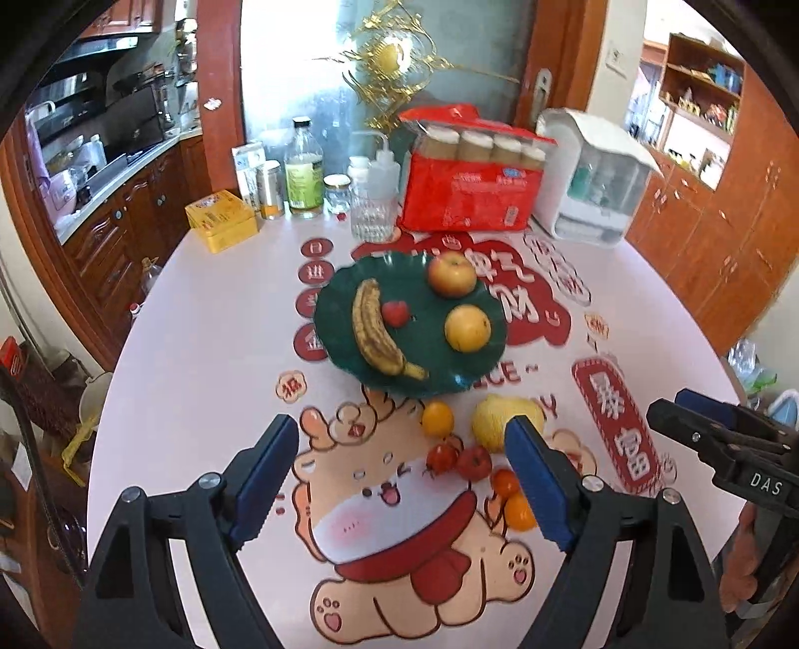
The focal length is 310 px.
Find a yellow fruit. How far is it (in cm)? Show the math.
Position in the image: (467, 327)
Opposite edges: (467, 304), (467, 352)
Apparent size = 352 - 304 = 48 px
True size ≈ 5.5 cm
Depth = focal length × true size / apparent size = 310 × 5.5 / 48 = 35.5 cm
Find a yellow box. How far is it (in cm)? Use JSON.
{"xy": [220, 217], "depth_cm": 46.3}
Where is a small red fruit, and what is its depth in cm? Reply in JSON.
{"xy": [473, 465], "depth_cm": 25.7}
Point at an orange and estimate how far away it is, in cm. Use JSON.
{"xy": [520, 519], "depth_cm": 22.2}
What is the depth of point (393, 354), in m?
0.32
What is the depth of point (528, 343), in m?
0.40
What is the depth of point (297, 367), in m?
0.34
